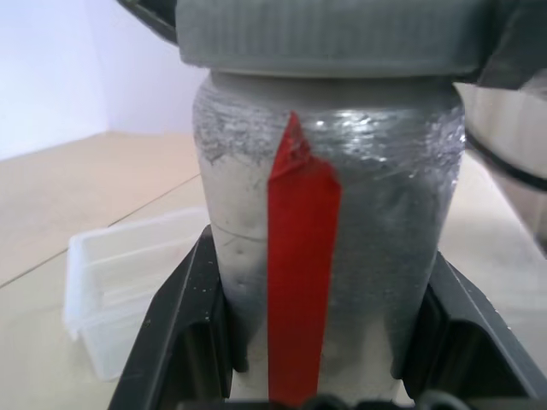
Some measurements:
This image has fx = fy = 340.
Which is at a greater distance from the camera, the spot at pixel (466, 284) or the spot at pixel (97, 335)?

the spot at pixel (97, 335)

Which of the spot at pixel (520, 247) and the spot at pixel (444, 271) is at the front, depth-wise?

the spot at pixel (444, 271)

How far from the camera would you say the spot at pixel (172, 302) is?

about 0.063m

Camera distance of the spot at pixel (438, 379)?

about 0.064m

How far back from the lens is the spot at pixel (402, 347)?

about 0.066m

